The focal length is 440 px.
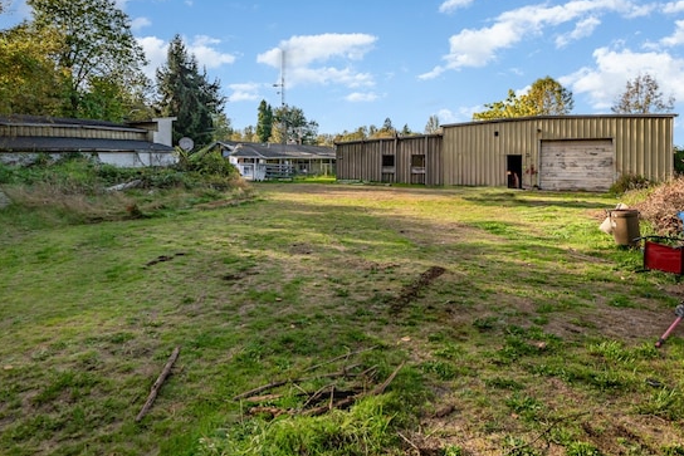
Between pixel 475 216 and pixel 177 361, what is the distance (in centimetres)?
930

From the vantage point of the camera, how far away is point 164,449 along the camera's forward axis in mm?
2400

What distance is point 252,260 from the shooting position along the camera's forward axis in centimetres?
665

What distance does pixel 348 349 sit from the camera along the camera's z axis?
356cm

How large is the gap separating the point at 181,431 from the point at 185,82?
40.1 m

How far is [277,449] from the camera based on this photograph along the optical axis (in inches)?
89.6

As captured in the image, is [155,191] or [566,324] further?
[155,191]

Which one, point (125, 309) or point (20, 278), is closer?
point (125, 309)

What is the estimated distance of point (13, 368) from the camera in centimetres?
334

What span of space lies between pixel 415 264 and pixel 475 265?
0.86 metres

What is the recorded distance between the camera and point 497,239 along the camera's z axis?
27.1ft

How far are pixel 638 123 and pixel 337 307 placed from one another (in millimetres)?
19082

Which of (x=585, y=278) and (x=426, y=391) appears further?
(x=585, y=278)

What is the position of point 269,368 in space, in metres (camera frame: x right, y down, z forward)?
(-0.53, 1.04, 3.26)

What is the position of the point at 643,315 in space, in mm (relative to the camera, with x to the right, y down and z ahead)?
(2975, 868, 4326)

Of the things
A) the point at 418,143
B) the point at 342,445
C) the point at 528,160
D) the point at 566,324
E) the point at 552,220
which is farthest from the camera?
the point at 418,143

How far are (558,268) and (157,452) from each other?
5542 mm

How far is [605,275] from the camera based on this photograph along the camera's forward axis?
18.8ft

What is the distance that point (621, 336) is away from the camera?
12.5 feet

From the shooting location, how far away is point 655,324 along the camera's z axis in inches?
161

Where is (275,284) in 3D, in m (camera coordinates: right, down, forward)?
(-0.81, 0.69, 5.40)

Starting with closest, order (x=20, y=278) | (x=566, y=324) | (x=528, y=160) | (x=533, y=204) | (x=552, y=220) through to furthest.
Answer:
(x=566, y=324) < (x=20, y=278) < (x=552, y=220) < (x=533, y=204) < (x=528, y=160)

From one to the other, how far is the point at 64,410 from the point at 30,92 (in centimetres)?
2426
